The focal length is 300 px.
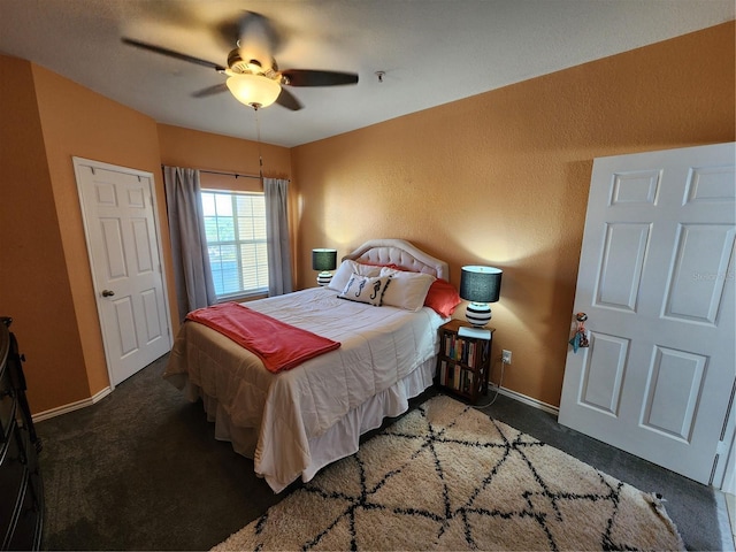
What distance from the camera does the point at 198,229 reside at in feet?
12.1

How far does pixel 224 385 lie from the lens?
1946 millimetres

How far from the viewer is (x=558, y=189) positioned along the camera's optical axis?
2.26 meters

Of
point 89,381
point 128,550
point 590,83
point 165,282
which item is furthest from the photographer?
point 165,282

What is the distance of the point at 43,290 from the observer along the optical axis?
226 cm

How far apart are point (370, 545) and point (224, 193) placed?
13.1 ft

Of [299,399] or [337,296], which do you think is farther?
[337,296]

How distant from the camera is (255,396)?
1.71 m

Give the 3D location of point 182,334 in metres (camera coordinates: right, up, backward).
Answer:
(-1.46, -0.46, -2.38)

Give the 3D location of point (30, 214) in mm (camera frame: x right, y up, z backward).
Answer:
(-2414, 440, -2160)

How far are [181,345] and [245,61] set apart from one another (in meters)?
2.07

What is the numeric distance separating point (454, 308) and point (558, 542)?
5.58ft

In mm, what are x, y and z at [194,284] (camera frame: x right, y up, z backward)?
(-2126, -106, -3711)

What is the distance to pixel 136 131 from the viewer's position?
3.02 m

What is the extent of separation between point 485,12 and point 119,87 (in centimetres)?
283

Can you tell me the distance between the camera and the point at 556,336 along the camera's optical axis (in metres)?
2.39

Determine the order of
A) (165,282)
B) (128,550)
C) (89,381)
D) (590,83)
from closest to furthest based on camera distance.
(128,550)
(590,83)
(89,381)
(165,282)

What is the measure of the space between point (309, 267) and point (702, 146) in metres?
4.08

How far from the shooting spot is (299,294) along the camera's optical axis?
127 inches

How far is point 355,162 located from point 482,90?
1596mm

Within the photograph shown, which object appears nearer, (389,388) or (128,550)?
(128,550)

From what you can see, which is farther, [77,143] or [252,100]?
[77,143]

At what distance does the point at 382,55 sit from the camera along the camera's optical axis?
200 centimetres
